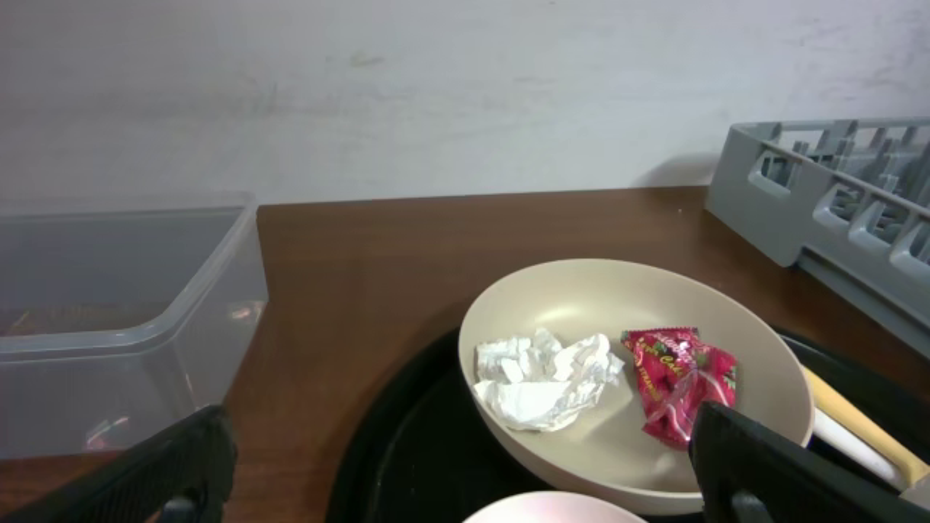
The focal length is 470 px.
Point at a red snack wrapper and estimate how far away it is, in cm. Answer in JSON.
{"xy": [686, 371], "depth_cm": 29.9}
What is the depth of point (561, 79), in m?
0.550
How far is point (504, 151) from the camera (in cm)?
58.8
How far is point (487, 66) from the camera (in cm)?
53.4
